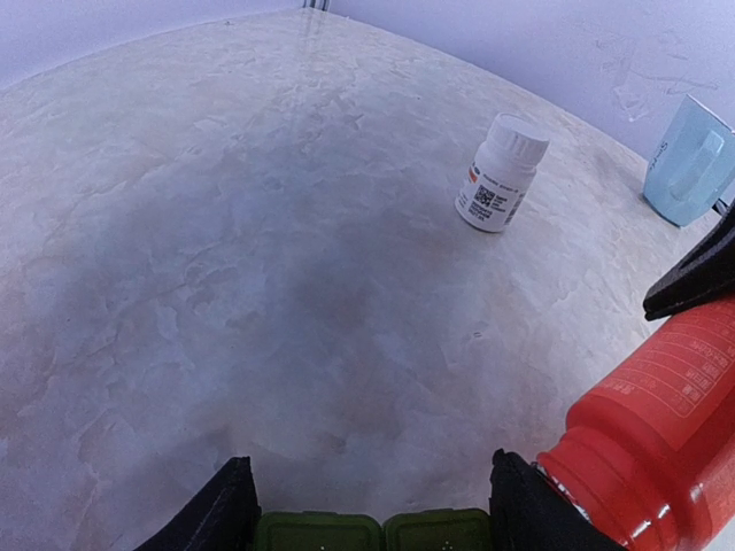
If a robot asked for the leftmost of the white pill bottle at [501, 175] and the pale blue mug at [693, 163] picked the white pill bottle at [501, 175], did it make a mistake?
no

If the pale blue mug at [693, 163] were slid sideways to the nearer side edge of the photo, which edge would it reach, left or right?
right

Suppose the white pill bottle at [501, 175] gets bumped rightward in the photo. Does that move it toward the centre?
no

